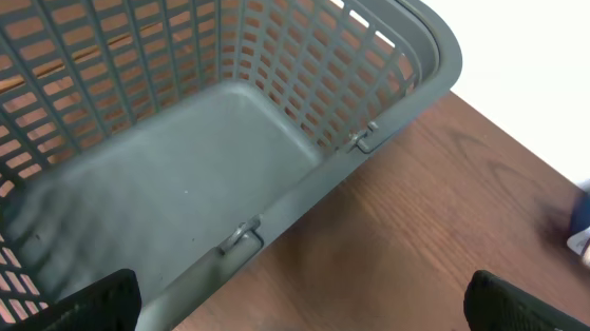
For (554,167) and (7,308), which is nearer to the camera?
(7,308)

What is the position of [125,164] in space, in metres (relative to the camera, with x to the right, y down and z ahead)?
(-0.218, -0.001, 0.442)

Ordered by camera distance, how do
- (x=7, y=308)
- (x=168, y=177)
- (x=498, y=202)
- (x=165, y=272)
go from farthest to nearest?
(x=498, y=202), (x=168, y=177), (x=165, y=272), (x=7, y=308)

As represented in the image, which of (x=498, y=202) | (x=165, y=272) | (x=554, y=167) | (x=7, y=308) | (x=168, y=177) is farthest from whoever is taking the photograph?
(x=554, y=167)

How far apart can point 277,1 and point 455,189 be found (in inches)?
15.70

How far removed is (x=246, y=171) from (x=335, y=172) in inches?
10.91

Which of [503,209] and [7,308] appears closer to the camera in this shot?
[7,308]

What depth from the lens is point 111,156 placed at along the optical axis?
442 millimetres

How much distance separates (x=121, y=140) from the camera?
1.474ft

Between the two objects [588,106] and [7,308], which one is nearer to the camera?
[7,308]

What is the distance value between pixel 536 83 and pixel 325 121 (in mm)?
387

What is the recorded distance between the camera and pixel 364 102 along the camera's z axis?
0.39 m

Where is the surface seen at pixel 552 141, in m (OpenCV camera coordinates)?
(0.460, -0.042, 0.600)

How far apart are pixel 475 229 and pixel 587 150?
0.831 ft

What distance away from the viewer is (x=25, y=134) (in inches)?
13.89

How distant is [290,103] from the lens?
1.609 ft

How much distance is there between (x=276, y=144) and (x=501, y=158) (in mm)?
417

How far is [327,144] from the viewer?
477 mm

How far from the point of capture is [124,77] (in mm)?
389

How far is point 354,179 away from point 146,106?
1.022 ft

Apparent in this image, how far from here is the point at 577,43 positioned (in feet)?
1.63

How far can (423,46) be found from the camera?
30.3cm

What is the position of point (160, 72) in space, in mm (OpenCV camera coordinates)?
(-165, -115, 424)
